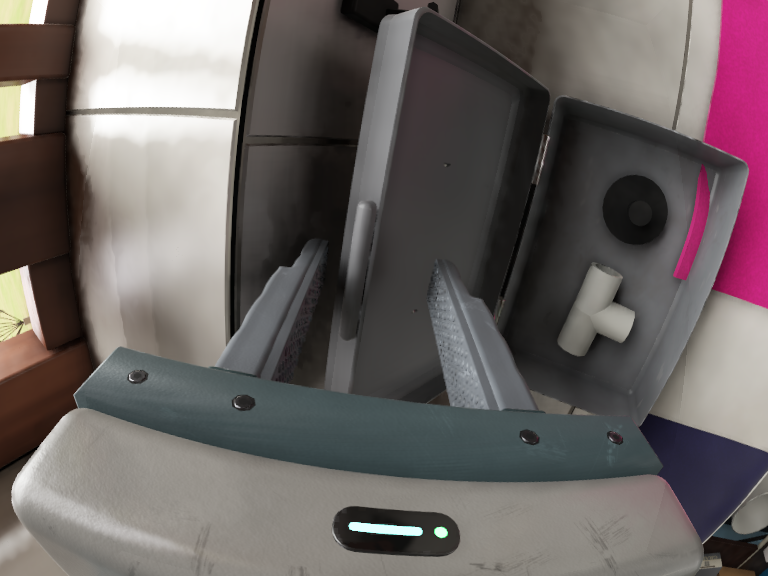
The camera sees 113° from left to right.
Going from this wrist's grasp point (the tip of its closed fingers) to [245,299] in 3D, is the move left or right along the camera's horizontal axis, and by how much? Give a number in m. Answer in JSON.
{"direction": "left", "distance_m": 0.068}

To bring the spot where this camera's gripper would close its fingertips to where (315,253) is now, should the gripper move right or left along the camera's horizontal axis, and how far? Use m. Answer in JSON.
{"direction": "left", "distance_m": 0.029}

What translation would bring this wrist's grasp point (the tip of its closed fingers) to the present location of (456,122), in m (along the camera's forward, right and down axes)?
(0.014, 0.047, -0.092)

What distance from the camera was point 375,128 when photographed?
6.27 inches

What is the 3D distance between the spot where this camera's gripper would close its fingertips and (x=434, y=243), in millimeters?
65

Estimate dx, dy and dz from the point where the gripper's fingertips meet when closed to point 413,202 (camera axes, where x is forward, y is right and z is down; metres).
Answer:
(0.015, 0.020, -0.040)

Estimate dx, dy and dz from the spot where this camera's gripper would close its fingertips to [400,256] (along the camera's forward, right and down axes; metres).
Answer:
(0.027, 0.013, -0.009)

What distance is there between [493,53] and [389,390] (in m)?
0.242

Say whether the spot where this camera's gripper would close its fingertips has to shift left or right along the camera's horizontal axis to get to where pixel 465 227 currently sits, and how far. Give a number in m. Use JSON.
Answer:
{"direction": "right", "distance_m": 0.063}

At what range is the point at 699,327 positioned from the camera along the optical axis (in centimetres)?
28.8

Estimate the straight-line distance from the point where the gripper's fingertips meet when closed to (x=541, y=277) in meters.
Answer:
0.204

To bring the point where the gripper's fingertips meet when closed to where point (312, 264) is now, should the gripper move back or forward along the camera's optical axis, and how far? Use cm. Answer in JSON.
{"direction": "back", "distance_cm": 4.1}

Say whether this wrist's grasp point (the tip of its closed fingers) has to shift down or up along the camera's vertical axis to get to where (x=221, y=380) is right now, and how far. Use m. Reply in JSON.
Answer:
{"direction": "down", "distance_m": 0.029}

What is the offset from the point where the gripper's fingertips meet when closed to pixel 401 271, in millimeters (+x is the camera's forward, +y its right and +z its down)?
(34, 14, -1)

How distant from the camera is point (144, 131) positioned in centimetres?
17.3

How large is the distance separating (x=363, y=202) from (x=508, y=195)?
0.561 feet

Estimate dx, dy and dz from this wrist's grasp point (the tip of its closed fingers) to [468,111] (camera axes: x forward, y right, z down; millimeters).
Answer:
(18, 56, -103)

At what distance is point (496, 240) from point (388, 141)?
0.179m

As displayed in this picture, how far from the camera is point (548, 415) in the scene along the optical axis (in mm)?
81

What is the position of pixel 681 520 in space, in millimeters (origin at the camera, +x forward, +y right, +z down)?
(51, 59, 46)
